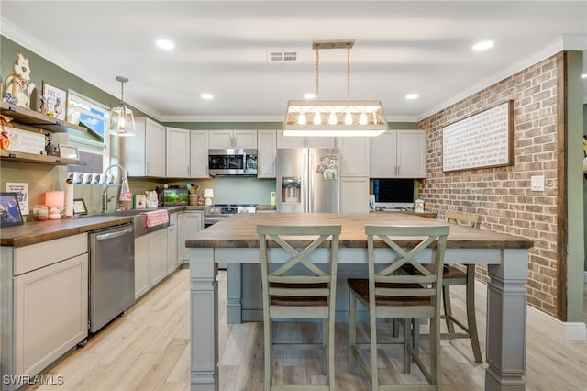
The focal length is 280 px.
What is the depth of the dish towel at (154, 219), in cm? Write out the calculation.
Edge pixels: (144, 220), (168, 214)
Actual size: about 28.9 cm
Size in pixels = sqrt((168 - 144)^2 + (220 - 214)^2) = 25 px
Depth = focal length * actual size / size in pixels = 280 * 28.9 / 25 = 323.7 cm
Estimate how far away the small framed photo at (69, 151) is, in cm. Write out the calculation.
Edge pixels: (58, 150), (78, 153)
Actual size: about 19.3 cm
Size in pixels = sqrt((78 - 58)^2 + (153 - 150)^2) = 20 px
Depth = focal length * actual size / size in pixels = 280 * 19.3 / 20 = 270.2 cm
